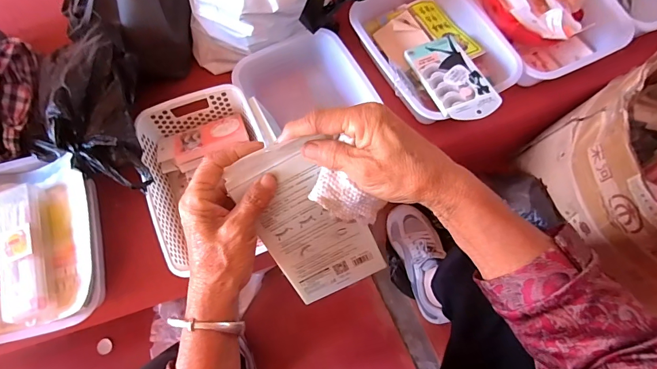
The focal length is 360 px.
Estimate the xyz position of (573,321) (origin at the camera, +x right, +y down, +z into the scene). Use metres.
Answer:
(0.172, 0.098, 0.269)

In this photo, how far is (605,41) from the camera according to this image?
0.726 meters

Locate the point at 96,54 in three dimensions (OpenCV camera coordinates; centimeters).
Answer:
(-36.0, -20.0, 54.6)

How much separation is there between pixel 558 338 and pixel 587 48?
0.663 metres

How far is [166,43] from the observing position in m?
0.654

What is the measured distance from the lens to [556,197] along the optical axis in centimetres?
70.1

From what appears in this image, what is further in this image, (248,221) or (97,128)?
(97,128)

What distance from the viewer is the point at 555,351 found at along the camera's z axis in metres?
0.283

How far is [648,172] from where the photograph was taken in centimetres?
67.3

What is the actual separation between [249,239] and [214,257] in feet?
0.095

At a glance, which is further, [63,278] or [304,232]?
[63,278]

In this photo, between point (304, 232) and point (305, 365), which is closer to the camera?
point (304, 232)

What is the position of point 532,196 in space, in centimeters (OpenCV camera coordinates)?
(38.2, 2.5, 72.6)

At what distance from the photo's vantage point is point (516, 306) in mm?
287

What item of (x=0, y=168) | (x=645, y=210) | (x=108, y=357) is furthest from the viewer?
(x=108, y=357)

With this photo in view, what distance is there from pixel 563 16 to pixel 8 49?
911 millimetres

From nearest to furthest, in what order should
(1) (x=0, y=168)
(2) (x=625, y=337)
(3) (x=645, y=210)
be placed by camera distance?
(2) (x=625, y=337) → (3) (x=645, y=210) → (1) (x=0, y=168)

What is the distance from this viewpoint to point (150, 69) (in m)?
0.656

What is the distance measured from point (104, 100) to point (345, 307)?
1.930ft

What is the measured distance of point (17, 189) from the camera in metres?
0.545

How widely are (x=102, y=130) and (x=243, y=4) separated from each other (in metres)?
0.293

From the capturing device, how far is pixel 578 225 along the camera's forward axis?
0.669 m

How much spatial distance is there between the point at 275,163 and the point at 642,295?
26.30 inches
